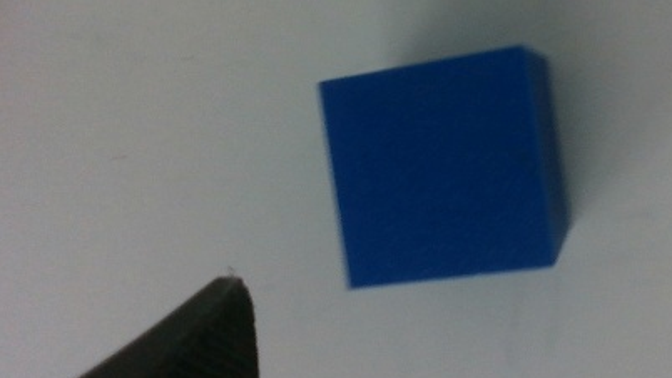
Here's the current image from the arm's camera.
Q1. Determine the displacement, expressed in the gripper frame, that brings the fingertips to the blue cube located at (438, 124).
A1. The fingertips need to go 0.3 in to the left, 0.5 in up and 2.7 in forward.

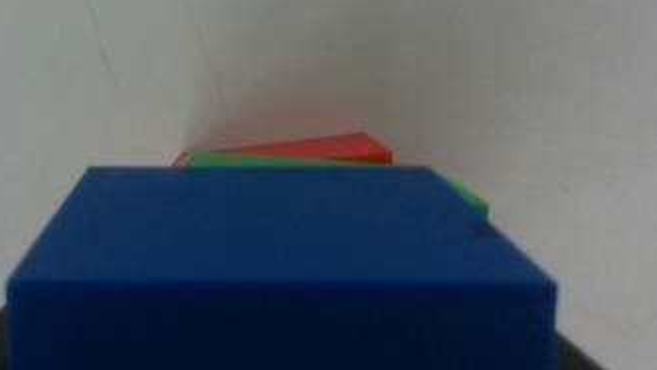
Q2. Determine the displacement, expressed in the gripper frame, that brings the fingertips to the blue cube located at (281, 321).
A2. The fingertips need to go 0.1 in to the right, 0.6 in up and 0.6 in back.

